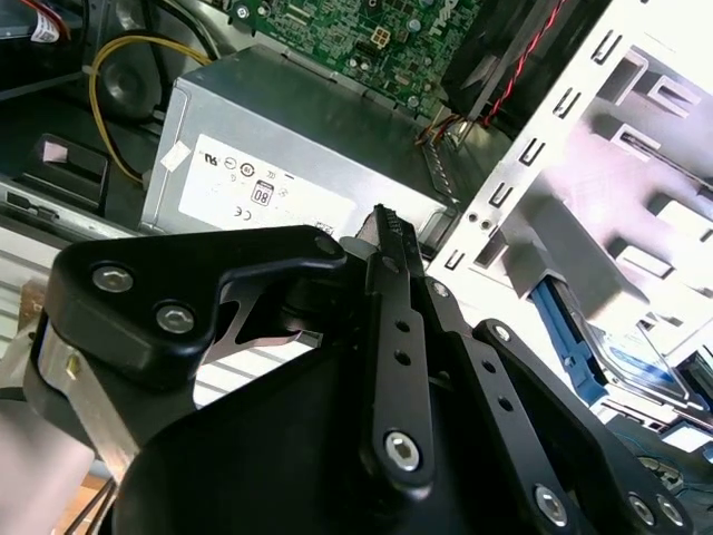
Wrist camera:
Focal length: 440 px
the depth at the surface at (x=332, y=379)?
8.2 centimeters
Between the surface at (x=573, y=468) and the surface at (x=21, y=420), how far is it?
46.8 centimeters
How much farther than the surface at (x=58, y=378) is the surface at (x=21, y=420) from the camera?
31.1 centimeters
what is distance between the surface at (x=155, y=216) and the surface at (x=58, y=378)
15.3 centimeters
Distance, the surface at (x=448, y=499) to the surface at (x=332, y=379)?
2.8 centimeters
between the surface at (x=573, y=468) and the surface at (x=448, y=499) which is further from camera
the surface at (x=573, y=468)
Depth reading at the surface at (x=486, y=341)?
11.3 centimeters
